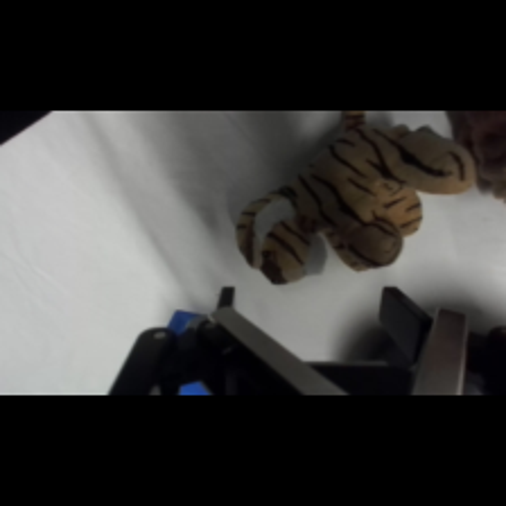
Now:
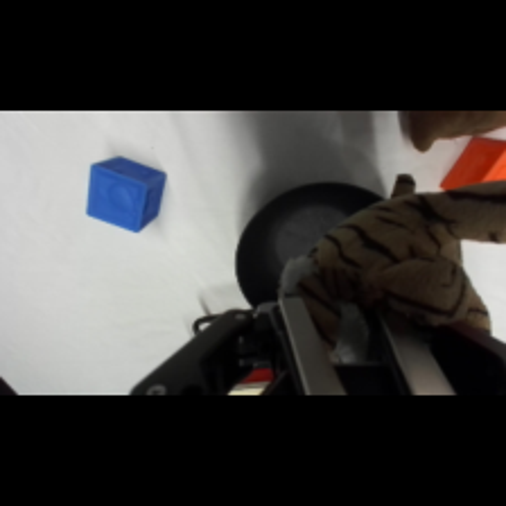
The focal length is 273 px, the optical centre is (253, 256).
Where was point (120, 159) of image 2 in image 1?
[180, 317]
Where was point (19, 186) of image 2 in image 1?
[46, 360]
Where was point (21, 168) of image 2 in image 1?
[50, 339]
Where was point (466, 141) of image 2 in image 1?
out of view
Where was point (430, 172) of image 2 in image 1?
out of view
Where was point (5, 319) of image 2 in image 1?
out of view
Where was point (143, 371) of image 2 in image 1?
out of view
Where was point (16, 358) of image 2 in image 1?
out of view
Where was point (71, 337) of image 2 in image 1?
out of view
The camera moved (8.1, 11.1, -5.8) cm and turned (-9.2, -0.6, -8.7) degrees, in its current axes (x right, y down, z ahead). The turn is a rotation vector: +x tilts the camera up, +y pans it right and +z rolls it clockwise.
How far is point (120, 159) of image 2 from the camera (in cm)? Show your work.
In image 1: (180, 317)
Lens distortion: small
Corrected for the turn = (180, 317) rotated by (9.2, 0.6, 8.7) degrees = (180, 261)
Parallax in y = 261 - 159 = 102 px
Pixels from centre = 261 - 256 = 5 px
Depth = (focal length * move down - pixels from centre * move ahead) / parallax = (273 * 11.1 - 5 * (-5.8)) / 102 = (3030.3 - (-29)) / 102 = 3059.3 / 102 = 30.0 cm
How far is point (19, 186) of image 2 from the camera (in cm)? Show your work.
In image 1: (46, 360)
Lens distortion: small
Corrected for the turn = (46, 360) rotated by (9.2, 0.6, 8.7) degrees = (49, 282)
Parallax in y = 282 - 186 = 96 px
Pixels from centre = 282 - 256 = 26 px
Depth = (focal length * move down - pixels from centre * move ahead) / parallax = (273 * 11.1 - 26 * (-5.8)) / 96 = (3030.3 - (-150.8)) / 96 = 3181.1 / 96 = 33.1 cm
